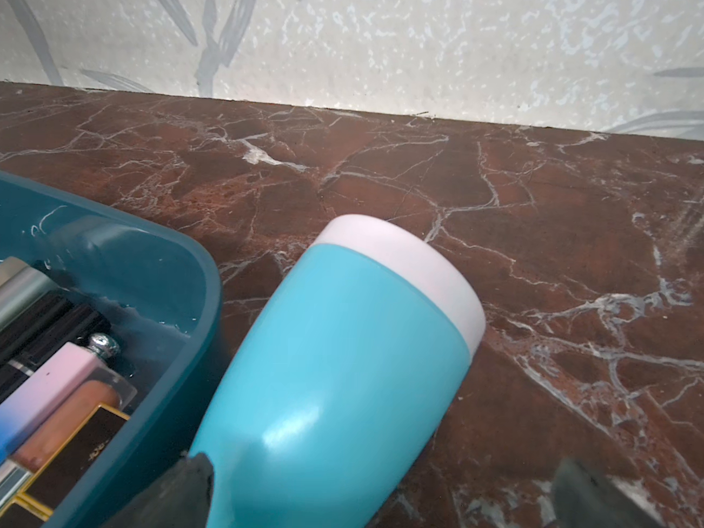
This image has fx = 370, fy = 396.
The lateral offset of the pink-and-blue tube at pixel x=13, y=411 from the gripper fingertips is 161 millimeters to the left.
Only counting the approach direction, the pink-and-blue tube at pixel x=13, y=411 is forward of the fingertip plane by 52 millimeters.
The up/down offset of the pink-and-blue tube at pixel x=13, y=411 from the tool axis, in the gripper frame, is 37 millimeters down.
